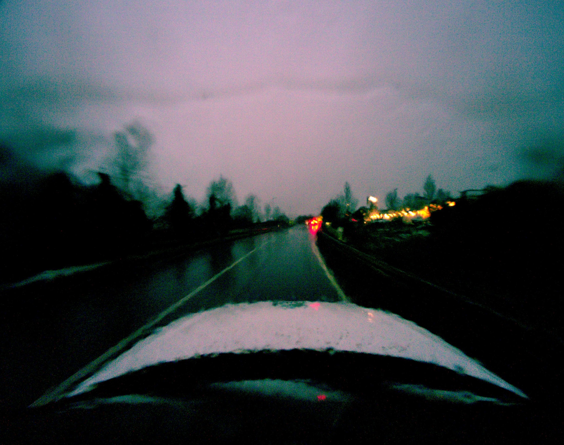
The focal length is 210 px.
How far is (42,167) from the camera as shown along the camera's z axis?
22.5 m

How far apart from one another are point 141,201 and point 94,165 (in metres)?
2.77

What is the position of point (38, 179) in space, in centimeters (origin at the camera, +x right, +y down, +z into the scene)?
(-2558, -428, 2181)

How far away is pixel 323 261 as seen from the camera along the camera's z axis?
26.0 feet

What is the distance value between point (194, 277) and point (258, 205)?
36452 millimetres

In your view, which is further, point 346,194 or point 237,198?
point 237,198

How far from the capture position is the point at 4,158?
796 inches

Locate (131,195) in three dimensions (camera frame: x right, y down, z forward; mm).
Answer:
(-9283, -1531, 12729)

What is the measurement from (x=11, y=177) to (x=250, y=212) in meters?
29.0

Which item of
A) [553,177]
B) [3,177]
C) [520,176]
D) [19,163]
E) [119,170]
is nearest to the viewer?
[553,177]

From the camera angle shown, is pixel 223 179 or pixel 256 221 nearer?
pixel 223 179

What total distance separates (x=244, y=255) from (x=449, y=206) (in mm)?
35064

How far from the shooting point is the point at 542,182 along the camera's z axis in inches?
287

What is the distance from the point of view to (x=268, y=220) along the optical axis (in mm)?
56743

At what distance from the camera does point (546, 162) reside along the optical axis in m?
8.29

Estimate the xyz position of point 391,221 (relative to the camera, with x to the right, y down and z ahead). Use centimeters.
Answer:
(2672, -1, 5362)

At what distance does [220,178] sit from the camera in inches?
1071

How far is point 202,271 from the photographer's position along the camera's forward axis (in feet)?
22.3

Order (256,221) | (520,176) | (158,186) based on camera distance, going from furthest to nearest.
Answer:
(256,221) → (158,186) → (520,176)

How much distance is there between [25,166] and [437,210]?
169 ft

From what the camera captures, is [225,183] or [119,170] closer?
[119,170]

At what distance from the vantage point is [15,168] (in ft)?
68.1

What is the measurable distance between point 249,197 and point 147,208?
30.4m
